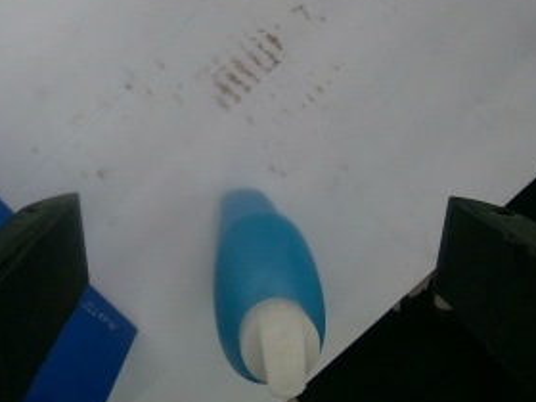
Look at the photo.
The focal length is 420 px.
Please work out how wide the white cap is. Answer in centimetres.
Best guess: 3.2 cm.

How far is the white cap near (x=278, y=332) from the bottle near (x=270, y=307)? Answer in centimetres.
That's roughly 1.2 cm.

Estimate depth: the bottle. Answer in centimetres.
The depth is 17.2 cm.

